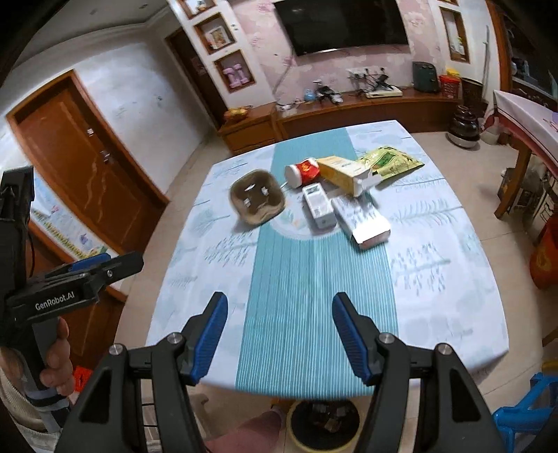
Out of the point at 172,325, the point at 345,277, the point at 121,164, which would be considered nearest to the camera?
the point at 345,277

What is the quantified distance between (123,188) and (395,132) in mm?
2345

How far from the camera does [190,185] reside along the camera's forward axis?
2224 mm

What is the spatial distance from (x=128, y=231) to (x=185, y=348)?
229.0cm

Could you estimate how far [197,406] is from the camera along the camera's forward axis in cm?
71.7

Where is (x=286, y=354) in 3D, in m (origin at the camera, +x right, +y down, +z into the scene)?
(0.009, 0.159, 0.266)

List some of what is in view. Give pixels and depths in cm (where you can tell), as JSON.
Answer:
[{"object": "teal-and-white box", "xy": [363, 221], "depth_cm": 32.6}, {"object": "round yellow-rimmed bin", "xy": [324, 422]}, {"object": "red paper cup", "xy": [303, 171], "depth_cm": 43.6}, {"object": "yellow carton", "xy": [344, 173], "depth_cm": 35.4}, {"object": "brown pulp cup carrier", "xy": [256, 200], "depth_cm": 45.7}, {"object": "white box", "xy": [317, 206], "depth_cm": 36.4}]

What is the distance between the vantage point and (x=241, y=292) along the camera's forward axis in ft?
1.162

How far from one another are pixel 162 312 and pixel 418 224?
1.711ft

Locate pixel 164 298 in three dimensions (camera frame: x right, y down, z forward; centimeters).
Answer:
(-25.2, 12.7, 40.9)

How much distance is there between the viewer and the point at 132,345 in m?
1.172

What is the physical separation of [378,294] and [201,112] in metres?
3.697

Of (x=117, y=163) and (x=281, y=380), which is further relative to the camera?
(x=117, y=163)

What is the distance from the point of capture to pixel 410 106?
127.0cm

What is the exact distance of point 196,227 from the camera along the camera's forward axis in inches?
20.30

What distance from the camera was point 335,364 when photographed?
235 mm

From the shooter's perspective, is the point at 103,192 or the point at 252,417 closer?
the point at 252,417

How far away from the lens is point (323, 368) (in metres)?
0.238
